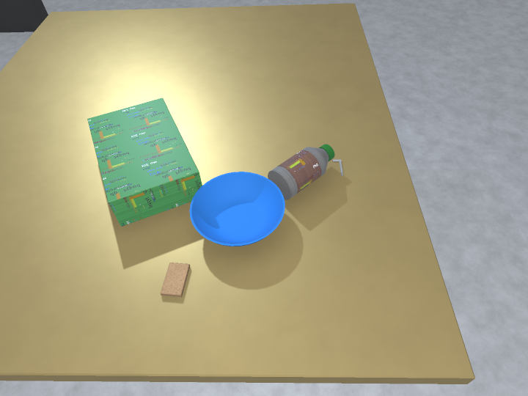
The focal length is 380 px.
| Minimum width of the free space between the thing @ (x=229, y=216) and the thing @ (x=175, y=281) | 5 cm |
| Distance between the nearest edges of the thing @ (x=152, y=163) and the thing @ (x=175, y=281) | 10 cm |
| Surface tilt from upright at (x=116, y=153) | 90° |
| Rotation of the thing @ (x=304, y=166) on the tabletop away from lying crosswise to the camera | 41° |
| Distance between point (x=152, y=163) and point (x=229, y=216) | 16 cm |
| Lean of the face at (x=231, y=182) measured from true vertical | 37° |
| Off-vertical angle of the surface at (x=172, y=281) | 90° |
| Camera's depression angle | 50° |
